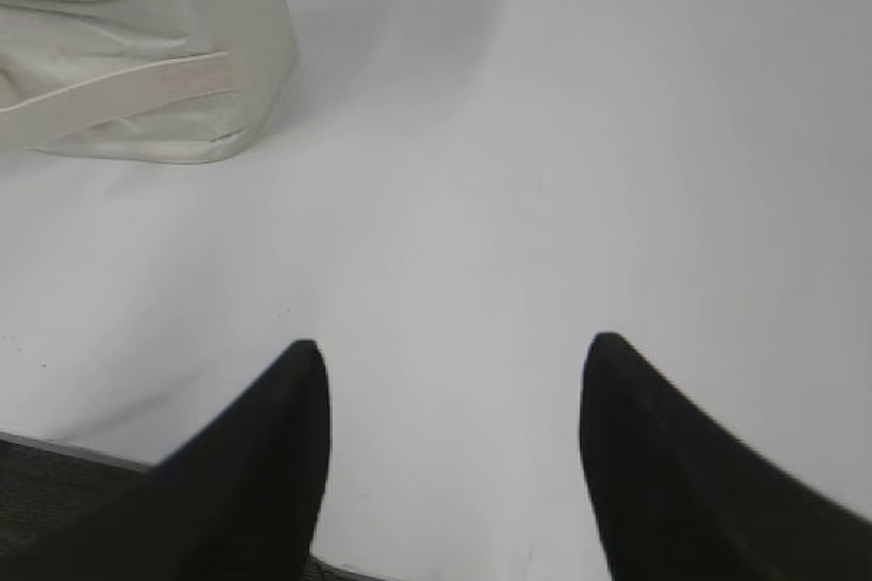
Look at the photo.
(1) Hey, is the bag at pixel 138,55 within 650 millimetres of your fingertips right now?
(A) Yes (B) No
Solution: A
